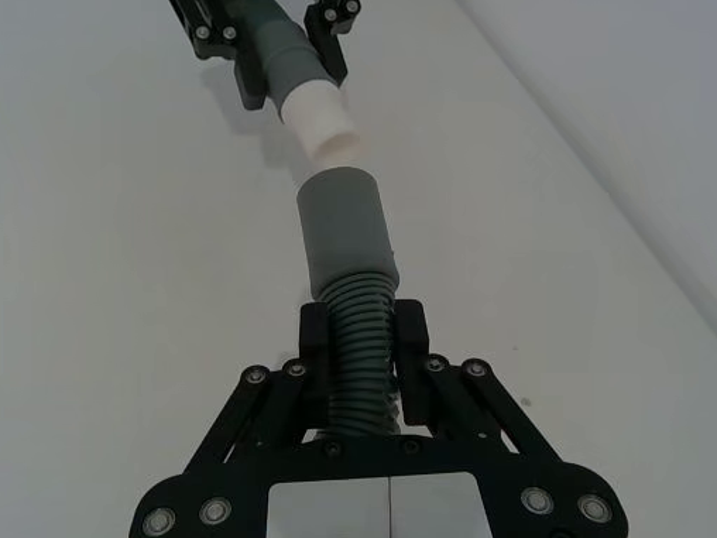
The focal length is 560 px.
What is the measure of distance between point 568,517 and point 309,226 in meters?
0.114

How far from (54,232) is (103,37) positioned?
164 mm

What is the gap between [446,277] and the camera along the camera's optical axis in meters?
0.355

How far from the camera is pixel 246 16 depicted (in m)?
0.210

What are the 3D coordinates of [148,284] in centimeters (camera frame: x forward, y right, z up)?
(31.1, -11.9, -0.9)

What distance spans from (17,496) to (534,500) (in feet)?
0.772

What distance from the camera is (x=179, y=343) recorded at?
295 mm

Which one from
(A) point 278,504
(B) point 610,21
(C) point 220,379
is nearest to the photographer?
(A) point 278,504

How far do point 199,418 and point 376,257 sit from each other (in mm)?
151

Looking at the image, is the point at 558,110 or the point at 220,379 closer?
the point at 220,379

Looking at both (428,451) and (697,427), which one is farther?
(697,427)

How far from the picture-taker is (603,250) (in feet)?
1.265

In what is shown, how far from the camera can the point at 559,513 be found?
0.107 metres

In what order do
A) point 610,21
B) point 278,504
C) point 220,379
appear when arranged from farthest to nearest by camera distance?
point 610,21 > point 220,379 > point 278,504

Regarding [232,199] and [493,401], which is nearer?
[493,401]

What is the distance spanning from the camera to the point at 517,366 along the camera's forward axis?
1.057ft

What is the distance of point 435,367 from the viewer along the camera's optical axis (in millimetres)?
154

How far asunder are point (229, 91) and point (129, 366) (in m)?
0.210

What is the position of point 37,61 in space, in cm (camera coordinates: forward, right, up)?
(37.1, -22.3, 14.4)

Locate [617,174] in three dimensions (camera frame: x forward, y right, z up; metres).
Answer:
(0.424, 0.195, 0.072)

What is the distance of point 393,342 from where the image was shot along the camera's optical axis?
6.60 inches

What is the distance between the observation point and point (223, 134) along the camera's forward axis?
374 mm

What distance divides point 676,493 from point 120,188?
1.163ft
